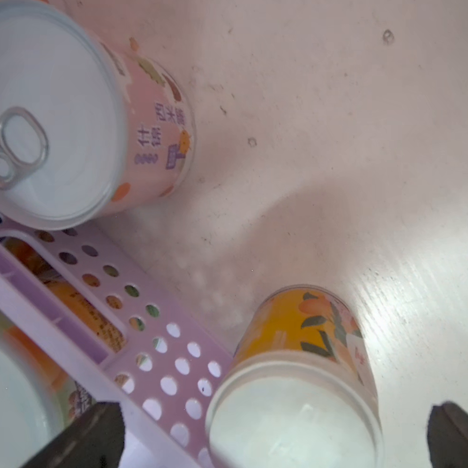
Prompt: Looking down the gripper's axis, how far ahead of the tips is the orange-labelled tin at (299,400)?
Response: 1.3 centimetres

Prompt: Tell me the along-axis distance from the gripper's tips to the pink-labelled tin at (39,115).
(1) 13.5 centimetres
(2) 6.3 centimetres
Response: 2

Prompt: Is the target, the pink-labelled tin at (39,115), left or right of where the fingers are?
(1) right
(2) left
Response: 2

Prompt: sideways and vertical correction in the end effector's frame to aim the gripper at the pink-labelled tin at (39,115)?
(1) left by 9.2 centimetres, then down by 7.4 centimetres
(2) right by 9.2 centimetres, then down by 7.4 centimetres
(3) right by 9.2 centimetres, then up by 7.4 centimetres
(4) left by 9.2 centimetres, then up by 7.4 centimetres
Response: 4

